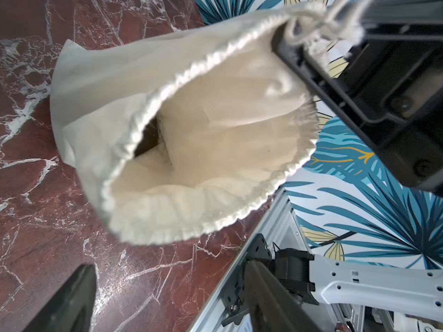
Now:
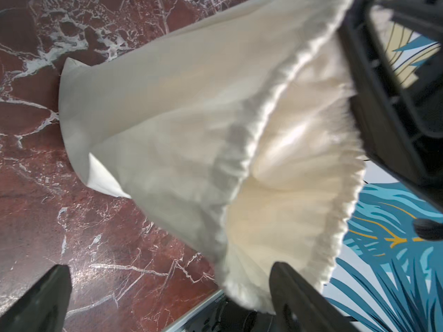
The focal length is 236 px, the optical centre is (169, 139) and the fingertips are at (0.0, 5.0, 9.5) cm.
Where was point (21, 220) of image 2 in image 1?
[53, 265]
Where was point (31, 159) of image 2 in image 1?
[42, 209]
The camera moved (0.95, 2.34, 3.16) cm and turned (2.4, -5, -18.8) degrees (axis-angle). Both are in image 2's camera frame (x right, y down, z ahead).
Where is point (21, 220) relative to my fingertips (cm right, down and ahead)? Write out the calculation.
Match in image 1: (53, 265)
Lens distortion: small, but non-square pixels can throw off triangulation
Depth by eye ≈ 28.1 cm
Right of the camera ≈ -17.7 cm
Down from the camera ≈ 9.1 cm
From the fingertips = (right, down, depth) - fingertips = (-17.7, 9.1, 28.1) - (0.0, 5.0, 9.5) = (-17.7, 4.1, 18.6) cm
Would closing now pinch that exact spot? no
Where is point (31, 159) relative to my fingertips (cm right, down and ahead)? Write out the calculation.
Match in image 1: (42, 209)
Lens distortion: small, but non-square pixels can throw off triangulation
Depth by eye ≈ 29.2 cm
Right of the camera ≈ -17.2 cm
Down from the camera ≈ 2.3 cm
From the fingertips = (right, down, depth) - fingertips = (-17.2, 2.3, 29.2) - (0.0, 5.0, 9.5) = (-17.2, -2.7, 19.7) cm
Would closing now pinch that exact spot? no
